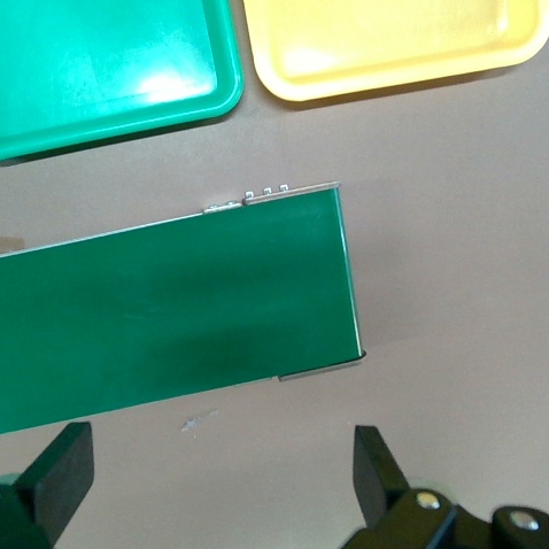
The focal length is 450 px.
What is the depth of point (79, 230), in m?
0.418
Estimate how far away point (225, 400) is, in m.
0.465
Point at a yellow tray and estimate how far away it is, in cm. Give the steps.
Position in the image: (318, 46)
Opposite edges: (253, 49), (540, 49)
Size in the image = 540 - 253 = 287 px
Actual size ≈ 25.3 cm
Distance = focal length * actual size / size in the image = 450 * 25.3 / 287 = 39.7 cm
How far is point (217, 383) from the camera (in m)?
0.384
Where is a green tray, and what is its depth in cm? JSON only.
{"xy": [36, 75], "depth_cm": 38.6}
